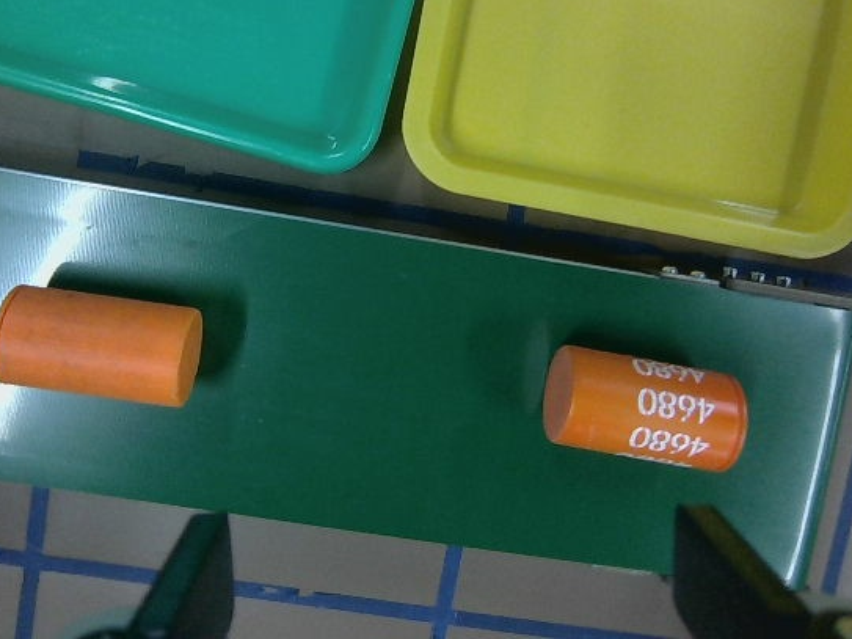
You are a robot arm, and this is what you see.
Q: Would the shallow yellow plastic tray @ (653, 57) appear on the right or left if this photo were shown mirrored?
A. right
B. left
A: B
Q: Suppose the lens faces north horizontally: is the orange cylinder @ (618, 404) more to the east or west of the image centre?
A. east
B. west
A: A
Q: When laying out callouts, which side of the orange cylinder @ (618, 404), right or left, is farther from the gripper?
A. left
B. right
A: B
